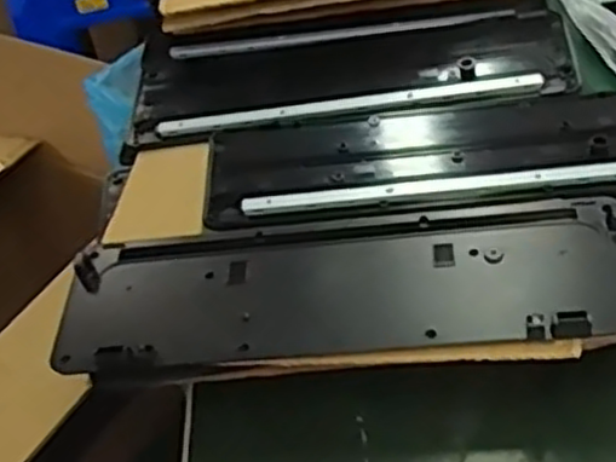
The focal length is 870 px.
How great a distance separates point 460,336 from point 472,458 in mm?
71

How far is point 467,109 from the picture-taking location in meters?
0.651

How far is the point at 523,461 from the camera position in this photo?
0.497 metres

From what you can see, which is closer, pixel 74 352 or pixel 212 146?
pixel 74 352

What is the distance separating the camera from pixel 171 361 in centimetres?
52.5

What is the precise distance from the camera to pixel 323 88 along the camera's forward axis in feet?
2.307

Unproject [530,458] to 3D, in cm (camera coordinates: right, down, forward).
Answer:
(12.8, 13.1, 49.7)

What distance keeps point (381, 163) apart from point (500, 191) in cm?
9.0

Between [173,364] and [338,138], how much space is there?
21.8 centimetres

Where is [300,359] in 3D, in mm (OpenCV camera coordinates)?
(-4, 77, 520)

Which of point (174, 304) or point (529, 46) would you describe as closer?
point (174, 304)

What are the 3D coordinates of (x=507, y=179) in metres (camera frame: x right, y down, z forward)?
(0.135, -0.035, 0.584)

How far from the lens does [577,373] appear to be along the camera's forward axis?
0.530 m

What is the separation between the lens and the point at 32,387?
103.4cm

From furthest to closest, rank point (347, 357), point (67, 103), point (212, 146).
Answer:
point (67, 103) > point (212, 146) > point (347, 357)

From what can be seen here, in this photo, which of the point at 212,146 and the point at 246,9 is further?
the point at 246,9

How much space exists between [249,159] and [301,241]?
8.8 cm

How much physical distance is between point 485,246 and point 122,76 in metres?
0.512

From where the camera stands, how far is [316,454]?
524mm

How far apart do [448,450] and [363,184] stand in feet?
0.626

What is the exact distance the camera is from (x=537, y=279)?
0.522 meters

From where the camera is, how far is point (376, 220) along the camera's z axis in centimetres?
57.7

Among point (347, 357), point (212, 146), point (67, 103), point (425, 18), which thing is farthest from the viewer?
point (67, 103)
